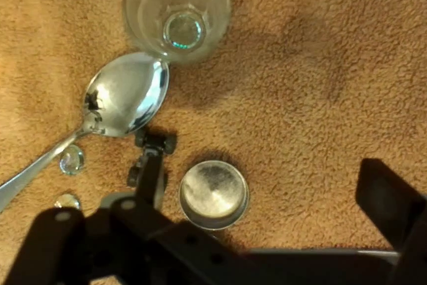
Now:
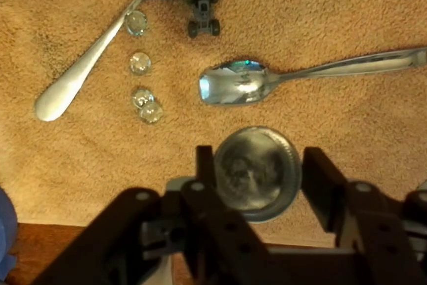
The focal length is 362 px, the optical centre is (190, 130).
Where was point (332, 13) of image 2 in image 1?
[320, 189]
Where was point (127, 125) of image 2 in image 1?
hidden
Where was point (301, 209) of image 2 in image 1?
out of view
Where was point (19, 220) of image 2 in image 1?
out of view
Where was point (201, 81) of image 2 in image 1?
hidden
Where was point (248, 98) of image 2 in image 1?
hidden
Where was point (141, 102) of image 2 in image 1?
hidden
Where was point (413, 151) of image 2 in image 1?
out of view
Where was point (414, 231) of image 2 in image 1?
on the gripper
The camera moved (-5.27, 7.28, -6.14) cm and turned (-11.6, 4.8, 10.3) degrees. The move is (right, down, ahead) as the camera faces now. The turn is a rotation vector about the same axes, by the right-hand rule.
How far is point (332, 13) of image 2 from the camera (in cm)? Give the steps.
In image 1: (320, 189)
Lens distortion: small
Without the rotation = (320, 189) rotated by (11.6, -4.8, -10.3) degrees = (288, 94)
Shift in y = 94 - 13 = 81 px
Pixels from centre = 94 - 130 = -36 px
Depth = (focal length * move down - pixels from centre * move ahead) / shift = (362 * 7.28 - (-36) * (-6.14)) / 81 = (2635.36 - 221.04) / 81 = 2414.32 / 81 = 29.8 cm
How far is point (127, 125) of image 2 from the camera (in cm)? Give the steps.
In image 1: hidden, so can't triangulate
Depth ~ 31.1 cm
